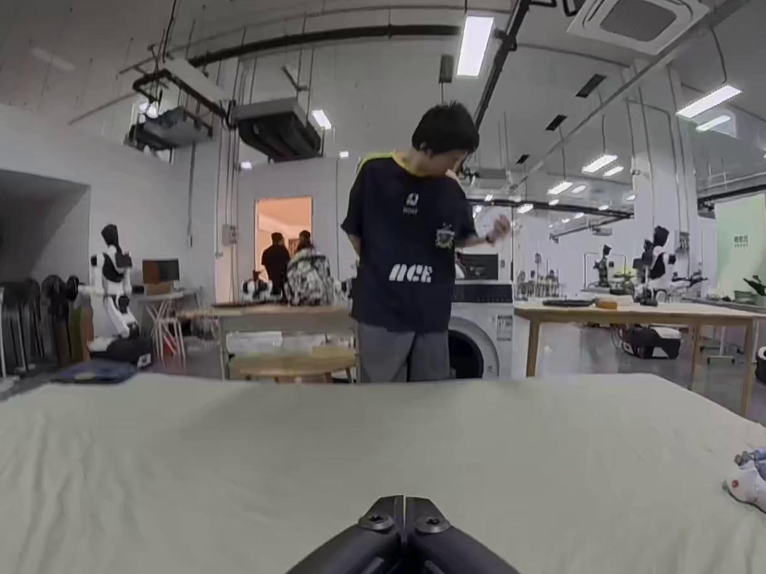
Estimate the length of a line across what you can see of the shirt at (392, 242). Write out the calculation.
Real size ≈ 44.9 cm
Endpoints: (342, 228), (454, 261)
Apparent size = √((454 − 342)² + (261 − 228)²) = 117 px
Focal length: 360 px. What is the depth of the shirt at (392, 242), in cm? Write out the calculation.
Depth = focal length × real size ÷ apparent size = 360 × 44.9 ÷ 117 = 138.2 cm
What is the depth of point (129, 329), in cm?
310.5
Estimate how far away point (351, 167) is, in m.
5.992
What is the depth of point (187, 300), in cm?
522.2
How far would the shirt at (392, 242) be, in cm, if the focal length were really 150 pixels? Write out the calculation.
Depth = focal length × real size ÷ apparent size = 150 × 44.9 ÷ 117 = 57.6 cm
